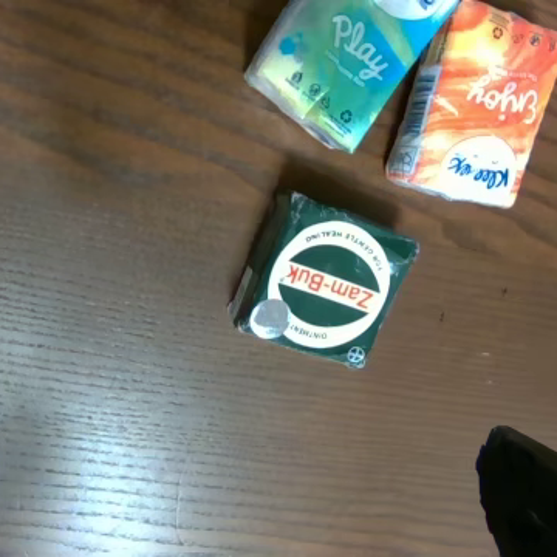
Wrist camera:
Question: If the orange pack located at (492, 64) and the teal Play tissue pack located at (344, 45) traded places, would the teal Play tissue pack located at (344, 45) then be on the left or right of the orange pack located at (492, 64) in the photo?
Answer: right

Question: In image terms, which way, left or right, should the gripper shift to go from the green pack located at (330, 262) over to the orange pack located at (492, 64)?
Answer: right

